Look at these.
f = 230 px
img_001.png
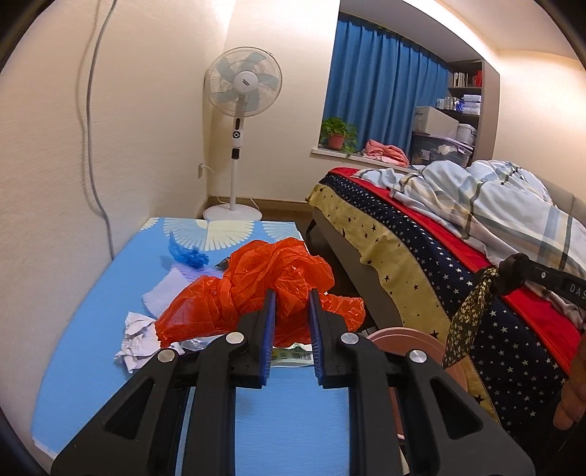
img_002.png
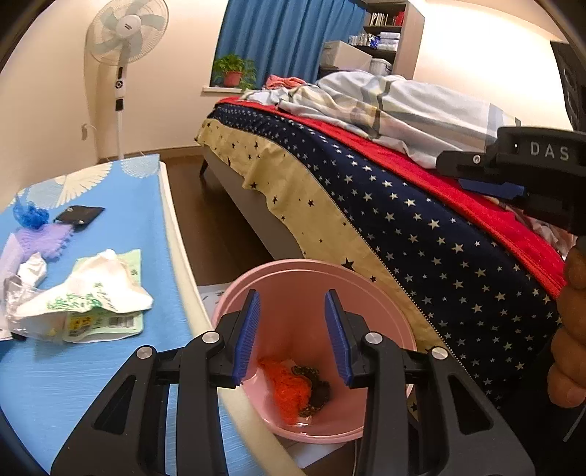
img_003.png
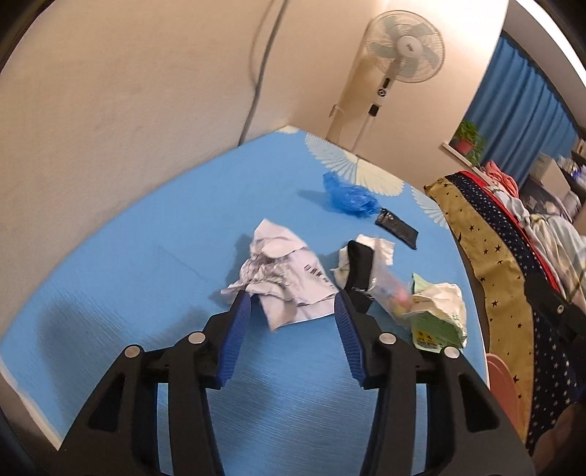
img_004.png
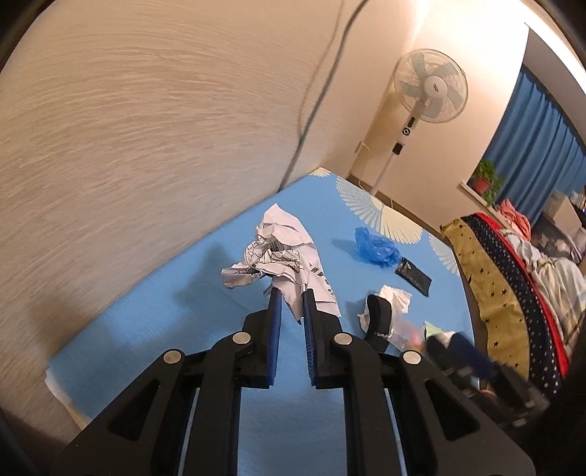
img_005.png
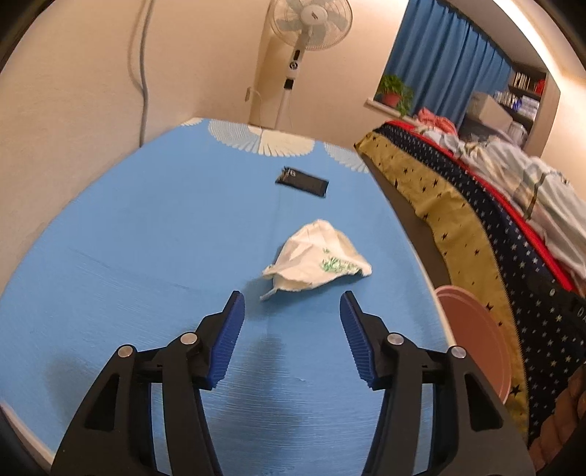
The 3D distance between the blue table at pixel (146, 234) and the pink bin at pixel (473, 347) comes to 57.2 cm.
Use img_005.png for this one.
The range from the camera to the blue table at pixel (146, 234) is 19.5 cm.
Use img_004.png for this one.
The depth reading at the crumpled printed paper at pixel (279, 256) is 15.4 cm.
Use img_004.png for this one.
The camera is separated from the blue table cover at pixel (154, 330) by 15.4 cm.
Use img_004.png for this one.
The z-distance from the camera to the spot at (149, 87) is 8.9 cm.
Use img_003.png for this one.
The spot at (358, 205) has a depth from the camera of 31.8 cm.
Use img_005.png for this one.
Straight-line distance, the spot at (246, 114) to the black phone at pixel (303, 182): 115.3 cm.
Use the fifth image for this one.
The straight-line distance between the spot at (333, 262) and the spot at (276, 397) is 11.8 cm.
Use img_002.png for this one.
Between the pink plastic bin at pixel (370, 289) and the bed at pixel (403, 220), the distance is 11.9 cm.
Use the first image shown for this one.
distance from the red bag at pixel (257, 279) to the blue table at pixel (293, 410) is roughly 20.8 cm
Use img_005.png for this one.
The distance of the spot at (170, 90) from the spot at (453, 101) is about 264.7 cm.
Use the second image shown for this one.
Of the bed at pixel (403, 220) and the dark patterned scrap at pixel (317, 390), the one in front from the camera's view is the bed.
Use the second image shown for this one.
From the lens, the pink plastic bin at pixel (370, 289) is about 31.6 cm away.
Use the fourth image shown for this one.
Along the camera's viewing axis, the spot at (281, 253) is 15.7 cm out.
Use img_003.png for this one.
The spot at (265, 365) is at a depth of 13.9 cm.
